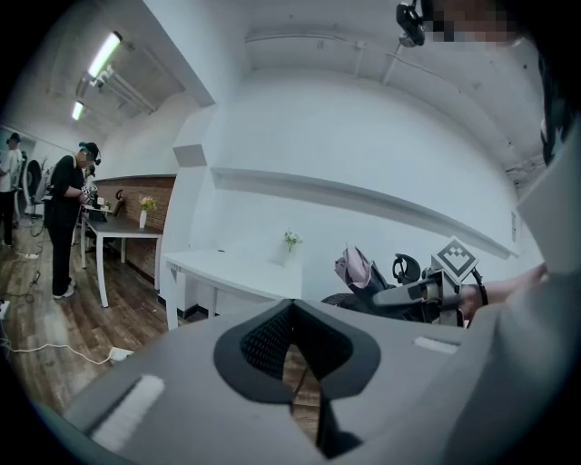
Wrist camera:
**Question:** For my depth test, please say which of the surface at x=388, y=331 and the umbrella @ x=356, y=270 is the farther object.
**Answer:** The umbrella @ x=356, y=270.

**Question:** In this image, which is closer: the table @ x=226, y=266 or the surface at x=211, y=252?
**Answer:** The table @ x=226, y=266.

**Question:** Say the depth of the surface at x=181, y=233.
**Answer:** 106.3cm.

